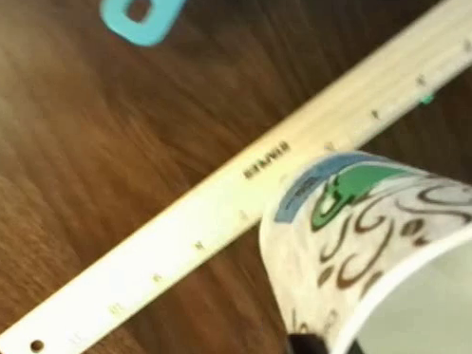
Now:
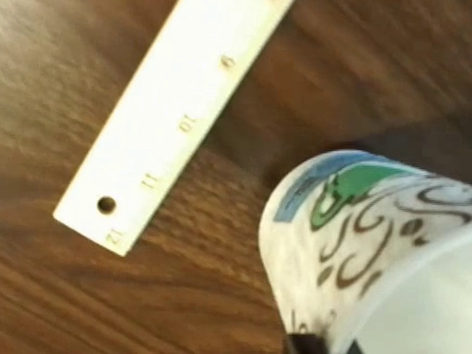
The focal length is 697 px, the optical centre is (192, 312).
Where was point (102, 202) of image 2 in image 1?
[34, 343]
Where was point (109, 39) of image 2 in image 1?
[81, 239]
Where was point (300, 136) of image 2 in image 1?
[188, 340]
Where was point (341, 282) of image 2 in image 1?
moved
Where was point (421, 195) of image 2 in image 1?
moved
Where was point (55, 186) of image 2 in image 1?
[2, 321]
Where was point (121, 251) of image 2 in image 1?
out of view
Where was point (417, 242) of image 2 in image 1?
moved
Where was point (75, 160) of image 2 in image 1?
[25, 308]
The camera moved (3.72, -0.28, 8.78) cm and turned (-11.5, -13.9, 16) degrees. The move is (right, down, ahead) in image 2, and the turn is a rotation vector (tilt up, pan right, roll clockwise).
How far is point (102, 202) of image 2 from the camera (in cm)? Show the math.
Match in image 1: (34, 343)
Lens distortion: small
Corrected for the turn = (34, 343) rotated by (11.5, 13.9, -16) degrees = (199, 223)
Disparity in x = 199 - 102 = 97 px
Pixels from centre = 199 - 192 = 7 px
Depth = (focal length * move right - pixels from centre * move ahead) / disparity = (697 * 3.72 - 7 * 8.78) / 97 = (2592.84 - 61.46) / 97 = 2531.38 / 97 = 26.1 cm
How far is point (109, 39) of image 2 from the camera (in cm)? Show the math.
Match in image 1: (81, 239)
Lens distortion: small
Corrected for the turn = (81, 239) rotated by (11.5, 13.9, -16) degrees = (212, 107)
Disparity in x = 212 - 109 = 103 px
Pixels from centre = 212 - 192 = 20 px
Depth = (focal length * move right - pixels from centre * move ahead) / disparity = (697 * 3.72 - 20 * 8.78) / 103 = (2592.84 - 175.6) / 103 = 2417.24 / 103 = 23.5 cm
